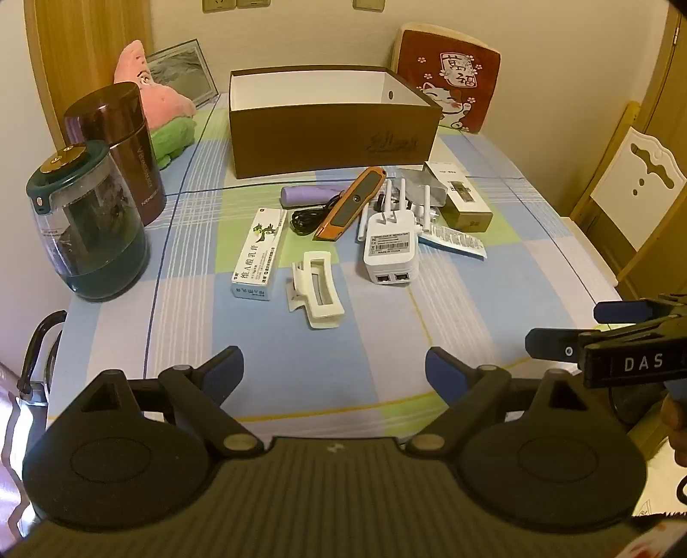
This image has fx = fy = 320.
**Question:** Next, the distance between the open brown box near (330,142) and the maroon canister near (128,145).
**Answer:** Somewhere around 29.2 cm.

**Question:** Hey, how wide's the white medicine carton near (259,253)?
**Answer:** 4.1 cm

